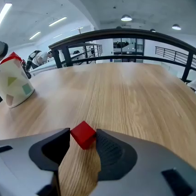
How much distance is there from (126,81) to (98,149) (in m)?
0.237

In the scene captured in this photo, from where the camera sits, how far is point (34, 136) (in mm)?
52

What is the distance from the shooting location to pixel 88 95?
0.210 meters

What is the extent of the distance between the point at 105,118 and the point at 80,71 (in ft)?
1.138

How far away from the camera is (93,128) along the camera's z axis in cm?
12.8

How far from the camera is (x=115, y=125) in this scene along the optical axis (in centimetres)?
13.2

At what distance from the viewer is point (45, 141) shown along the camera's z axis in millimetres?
52

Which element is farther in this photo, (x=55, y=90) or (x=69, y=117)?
(x=55, y=90)

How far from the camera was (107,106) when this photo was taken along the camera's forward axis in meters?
0.173

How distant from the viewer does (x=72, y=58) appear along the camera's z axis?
38.16 inches

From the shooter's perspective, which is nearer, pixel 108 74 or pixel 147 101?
pixel 147 101

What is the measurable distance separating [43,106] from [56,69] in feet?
1.718

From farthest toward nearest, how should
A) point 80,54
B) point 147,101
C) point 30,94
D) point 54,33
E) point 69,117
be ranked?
point 54,33 > point 80,54 > point 30,94 > point 147,101 > point 69,117

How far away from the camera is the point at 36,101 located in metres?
0.200

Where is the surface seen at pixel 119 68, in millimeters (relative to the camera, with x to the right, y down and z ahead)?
(126, -167, 382)

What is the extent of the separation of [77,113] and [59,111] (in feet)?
0.174

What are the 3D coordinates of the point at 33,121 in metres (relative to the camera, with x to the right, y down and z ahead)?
(-0.172, 0.067, 0.135)

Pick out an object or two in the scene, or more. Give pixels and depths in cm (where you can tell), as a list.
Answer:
- black railing (131, 34)
- container (14, 84)
- small red block (84, 133): 10.6 cm
